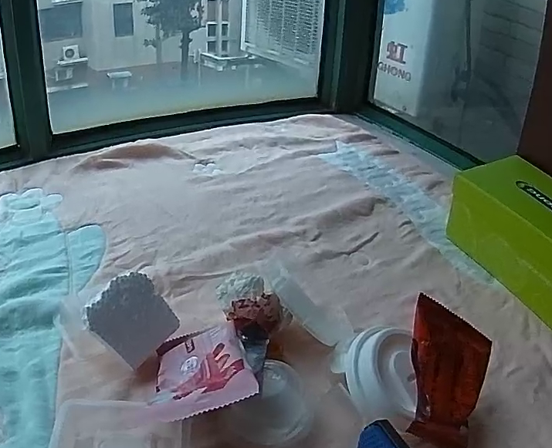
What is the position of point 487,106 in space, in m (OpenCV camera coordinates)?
(0.612, -0.343, 1.231)

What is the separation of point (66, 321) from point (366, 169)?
1.689 feet

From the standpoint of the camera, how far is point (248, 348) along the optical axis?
13.35 inches

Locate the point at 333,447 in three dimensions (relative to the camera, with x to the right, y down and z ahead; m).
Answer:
(0.047, 0.153, 0.307)

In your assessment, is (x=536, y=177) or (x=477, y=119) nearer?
(x=536, y=177)

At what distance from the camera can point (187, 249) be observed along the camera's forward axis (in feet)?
1.630

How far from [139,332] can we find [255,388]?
13.2 cm

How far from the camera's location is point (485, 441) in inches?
12.63

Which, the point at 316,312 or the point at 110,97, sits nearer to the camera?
the point at 316,312

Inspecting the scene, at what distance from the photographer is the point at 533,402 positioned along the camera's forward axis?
35.8 centimetres

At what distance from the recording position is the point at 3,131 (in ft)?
2.131

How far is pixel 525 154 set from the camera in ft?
1.942

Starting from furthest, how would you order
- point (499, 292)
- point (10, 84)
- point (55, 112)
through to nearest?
point (55, 112), point (10, 84), point (499, 292)

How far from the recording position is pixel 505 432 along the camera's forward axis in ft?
1.078

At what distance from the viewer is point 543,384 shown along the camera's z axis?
0.379 meters

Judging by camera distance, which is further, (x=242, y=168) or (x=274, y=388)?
(x=242, y=168)

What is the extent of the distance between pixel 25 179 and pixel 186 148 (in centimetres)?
25.1

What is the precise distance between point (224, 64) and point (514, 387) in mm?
709

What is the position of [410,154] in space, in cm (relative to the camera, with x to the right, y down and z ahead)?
(24.3, -12.6, 82.2)

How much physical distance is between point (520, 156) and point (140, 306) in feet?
1.770

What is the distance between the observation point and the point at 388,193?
2.215 feet

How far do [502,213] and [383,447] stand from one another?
0.455 metres

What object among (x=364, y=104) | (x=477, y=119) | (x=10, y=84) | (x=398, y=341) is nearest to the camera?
(x=398, y=341)
